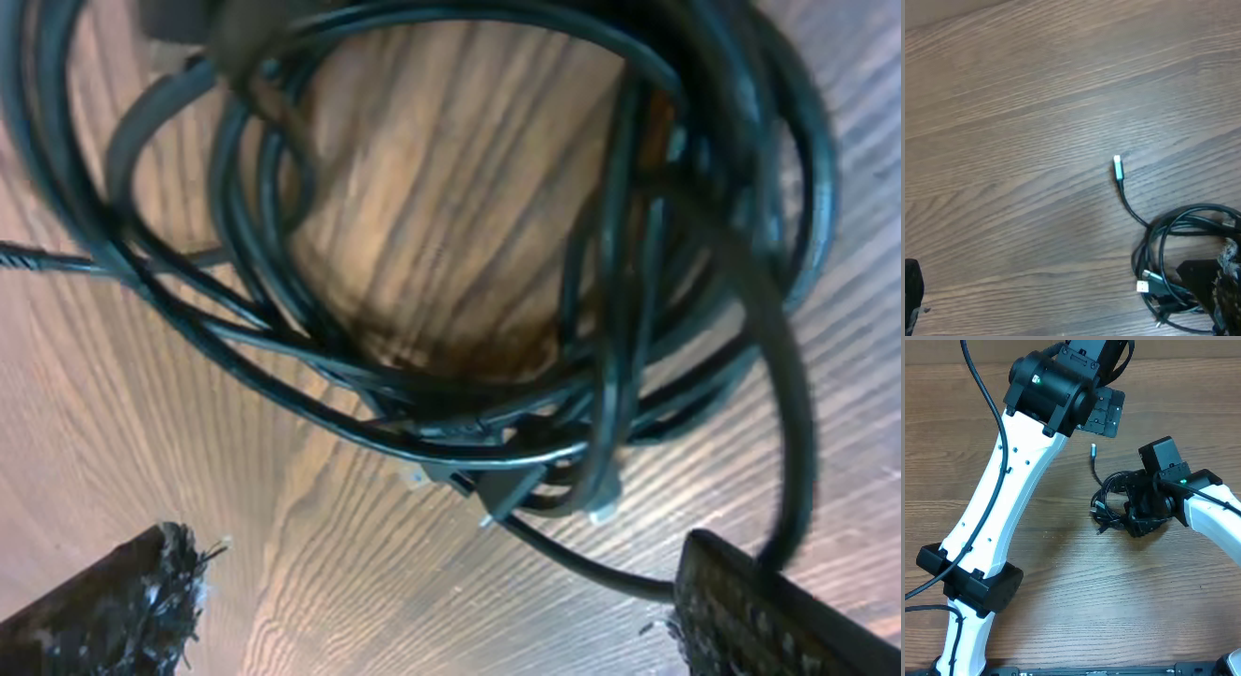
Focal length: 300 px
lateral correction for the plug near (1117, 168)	Right.
